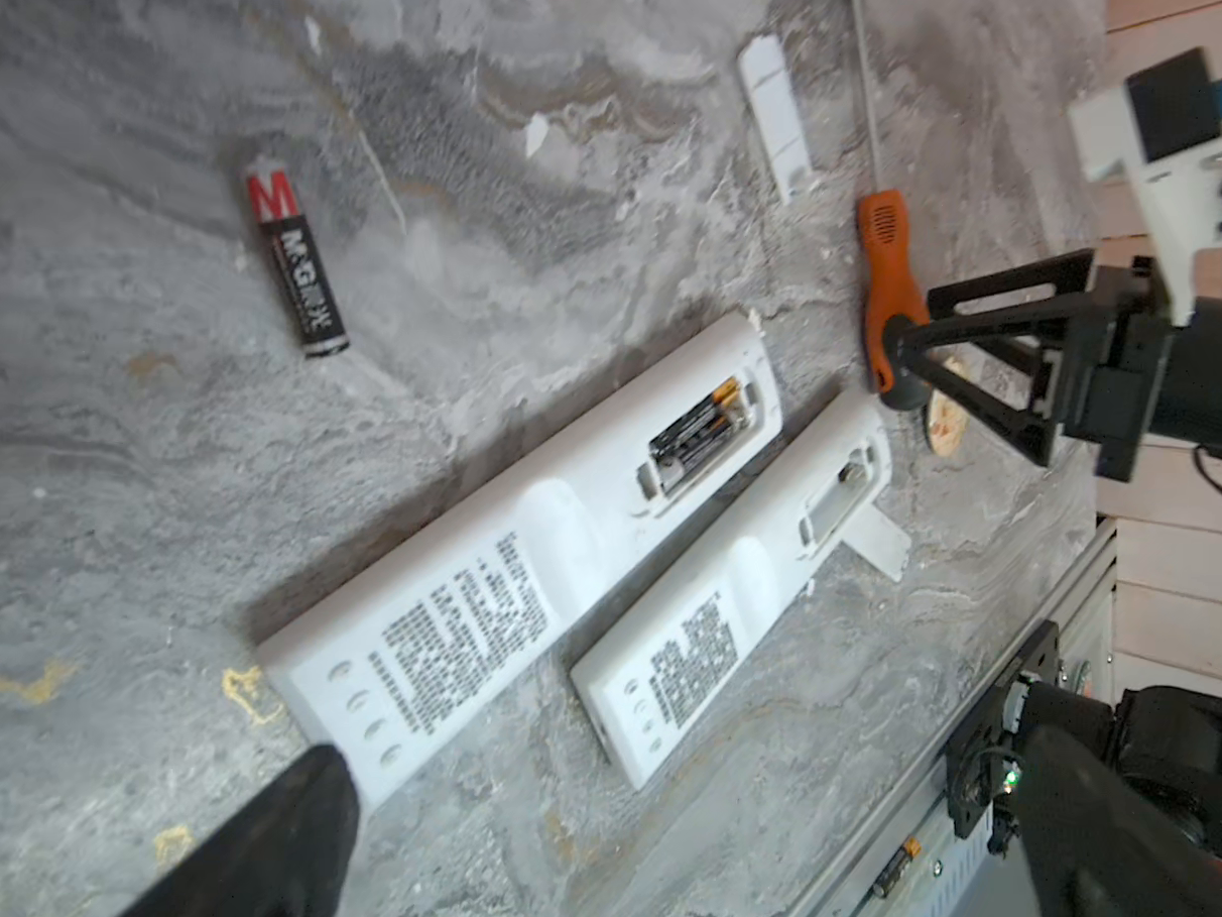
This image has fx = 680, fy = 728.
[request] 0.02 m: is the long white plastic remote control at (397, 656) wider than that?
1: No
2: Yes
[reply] 2
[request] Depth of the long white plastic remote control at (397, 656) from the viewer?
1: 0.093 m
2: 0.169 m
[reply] 2
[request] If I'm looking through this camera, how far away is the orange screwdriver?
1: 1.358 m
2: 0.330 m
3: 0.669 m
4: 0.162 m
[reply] 2
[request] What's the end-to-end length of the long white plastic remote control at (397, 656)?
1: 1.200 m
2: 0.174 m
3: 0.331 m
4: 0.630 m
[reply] 2
